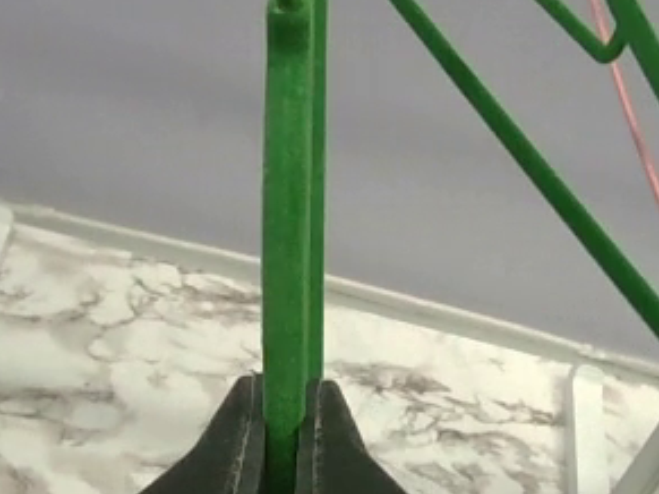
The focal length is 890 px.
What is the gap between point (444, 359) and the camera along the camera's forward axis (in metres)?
0.798

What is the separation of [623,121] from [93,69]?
0.437 metres

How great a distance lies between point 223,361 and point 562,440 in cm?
29.9

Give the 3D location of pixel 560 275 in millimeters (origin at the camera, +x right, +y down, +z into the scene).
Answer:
(216, 27, 827)

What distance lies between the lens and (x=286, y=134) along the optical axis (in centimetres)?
12.1

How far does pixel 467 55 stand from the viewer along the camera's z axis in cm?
70.6

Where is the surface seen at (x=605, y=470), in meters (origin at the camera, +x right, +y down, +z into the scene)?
(0.228, 0.184, 0.723)

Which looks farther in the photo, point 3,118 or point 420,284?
point 420,284

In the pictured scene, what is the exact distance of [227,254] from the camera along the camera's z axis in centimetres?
83.1

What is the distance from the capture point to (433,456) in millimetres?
708

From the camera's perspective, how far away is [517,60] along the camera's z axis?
2.307 feet

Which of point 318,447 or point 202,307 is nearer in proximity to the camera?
point 318,447

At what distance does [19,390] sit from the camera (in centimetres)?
65.4

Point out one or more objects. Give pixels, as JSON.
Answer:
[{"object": "hanger", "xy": [297, 141]}]

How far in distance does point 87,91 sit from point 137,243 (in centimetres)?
14.3

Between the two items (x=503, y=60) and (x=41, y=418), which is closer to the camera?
(x=41, y=418)

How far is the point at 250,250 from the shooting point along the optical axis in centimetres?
84.3

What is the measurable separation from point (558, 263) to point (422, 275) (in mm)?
126
